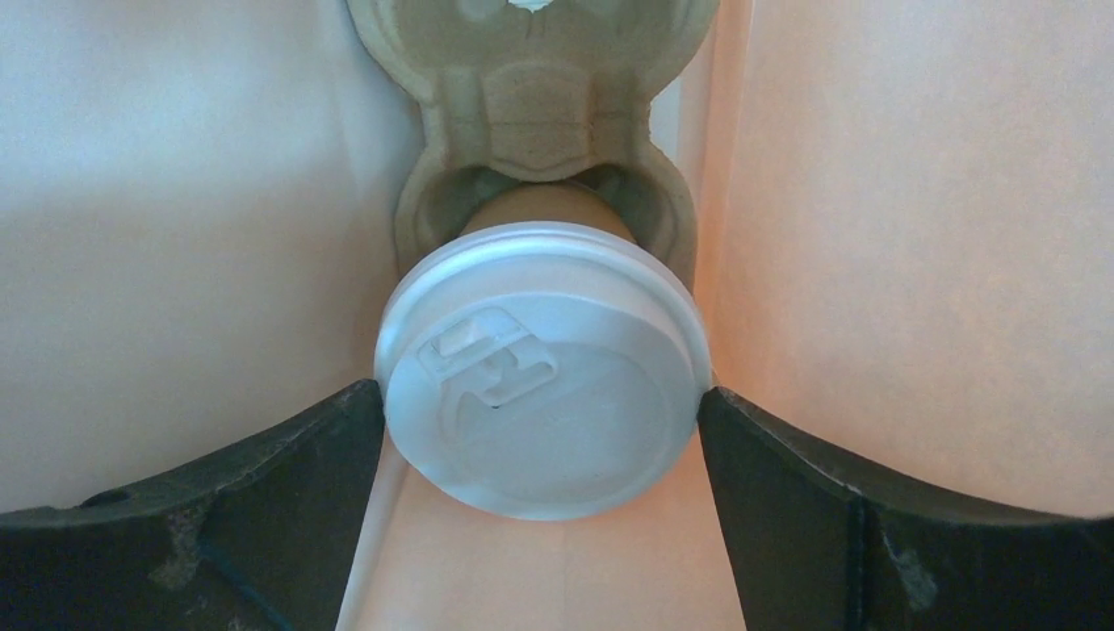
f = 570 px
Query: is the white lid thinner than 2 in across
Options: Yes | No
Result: No
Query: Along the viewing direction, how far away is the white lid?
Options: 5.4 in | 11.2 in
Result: 5.4 in
